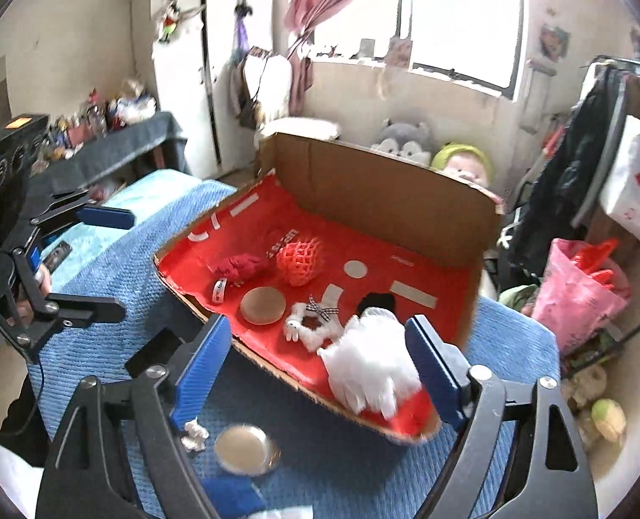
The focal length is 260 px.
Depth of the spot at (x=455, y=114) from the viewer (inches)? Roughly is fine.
52 in.

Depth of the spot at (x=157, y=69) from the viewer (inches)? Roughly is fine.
42 in.

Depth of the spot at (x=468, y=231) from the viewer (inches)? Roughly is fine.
12 in.

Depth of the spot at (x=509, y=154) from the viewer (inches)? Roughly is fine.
49 in.

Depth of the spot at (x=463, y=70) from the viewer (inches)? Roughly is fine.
46 in.

